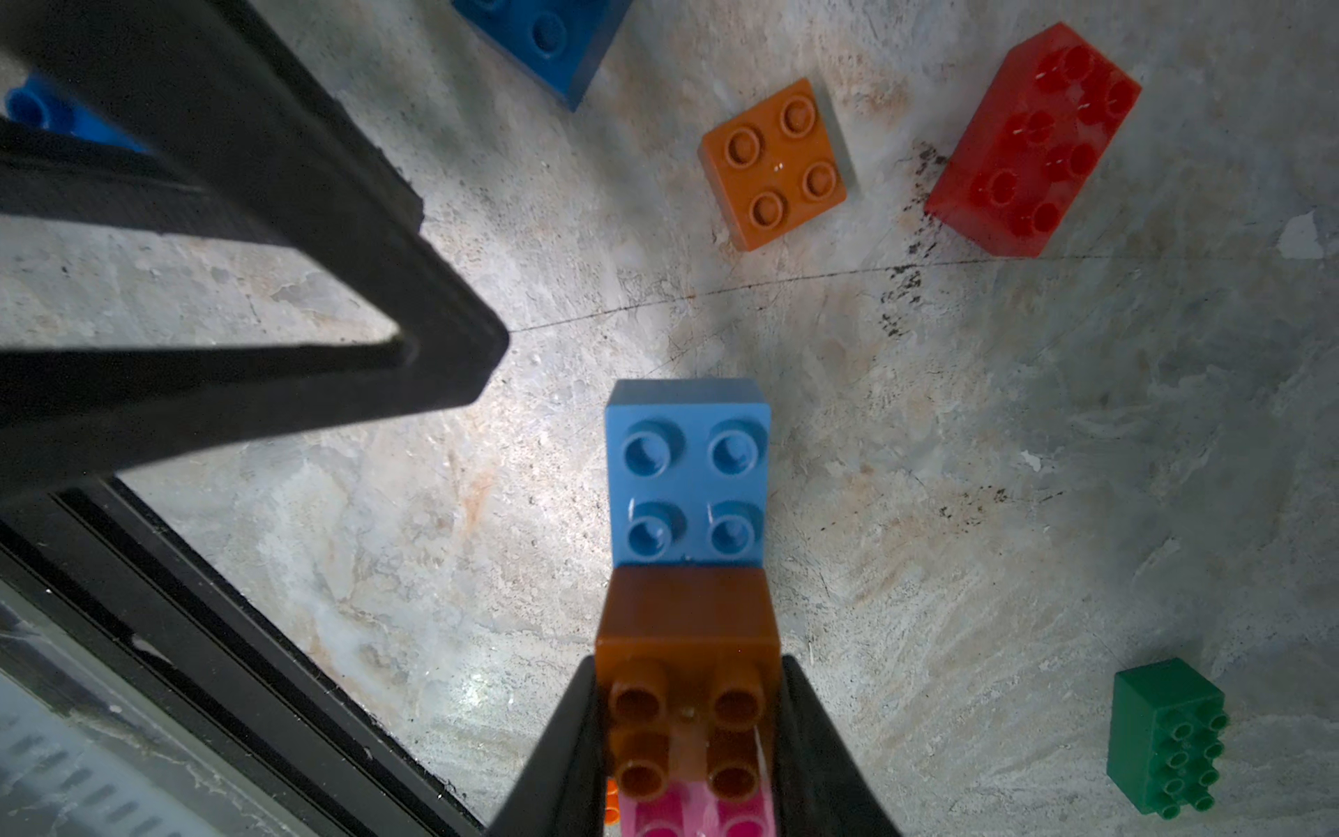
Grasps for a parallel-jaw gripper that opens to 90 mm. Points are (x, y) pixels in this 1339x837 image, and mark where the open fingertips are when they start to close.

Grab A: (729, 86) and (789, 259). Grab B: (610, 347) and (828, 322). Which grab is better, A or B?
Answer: A

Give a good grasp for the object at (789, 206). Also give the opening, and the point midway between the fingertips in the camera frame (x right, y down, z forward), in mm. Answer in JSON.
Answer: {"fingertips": [[683, 221], [847, 128]], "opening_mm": 54, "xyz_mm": [26, -67, 142]}

